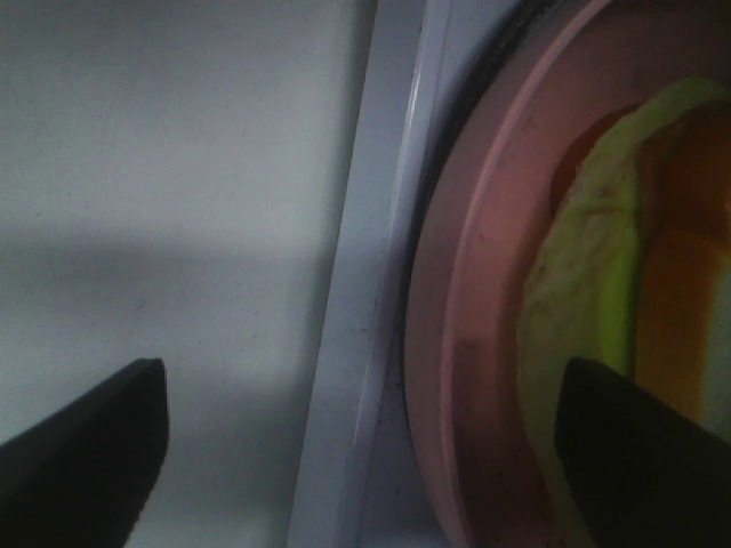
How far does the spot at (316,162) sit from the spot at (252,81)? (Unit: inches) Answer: It's about 1.3 inches.
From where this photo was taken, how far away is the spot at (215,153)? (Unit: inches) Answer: Depth: 7.1 inches.
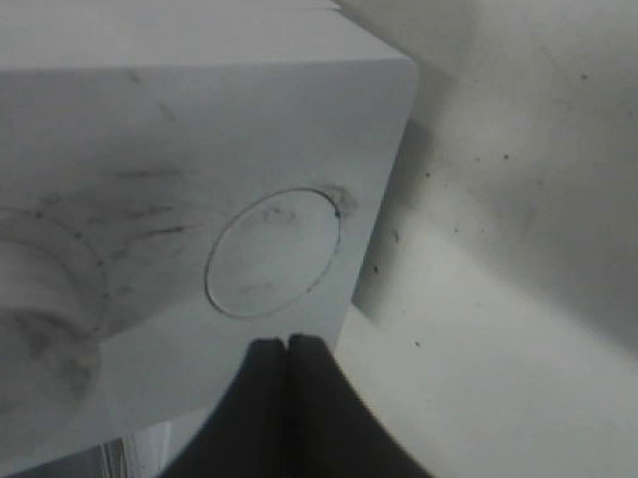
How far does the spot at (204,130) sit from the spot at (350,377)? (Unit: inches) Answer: It's about 4.6 inches.
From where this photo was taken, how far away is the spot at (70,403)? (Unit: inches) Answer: Depth: 4.4 inches.
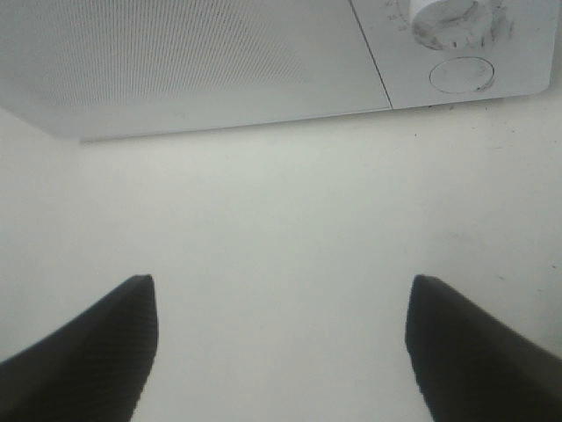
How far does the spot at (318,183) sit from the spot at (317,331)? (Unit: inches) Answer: It's about 4.2 inches.
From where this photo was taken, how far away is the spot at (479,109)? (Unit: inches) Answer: Depth: 12.0 inches.
